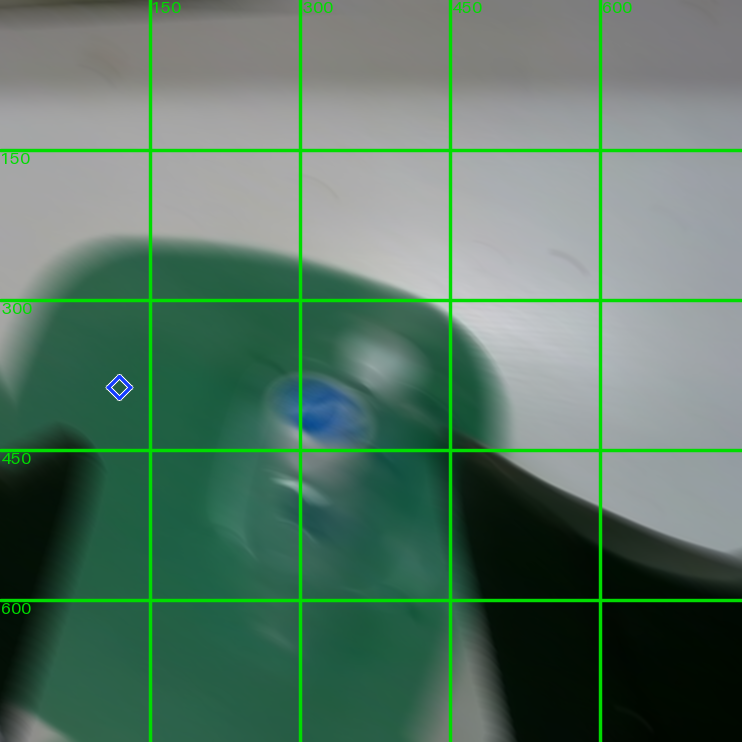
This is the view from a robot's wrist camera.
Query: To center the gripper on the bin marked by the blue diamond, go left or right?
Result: My answer: left.
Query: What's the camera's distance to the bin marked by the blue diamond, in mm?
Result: 327 mm, roughly.
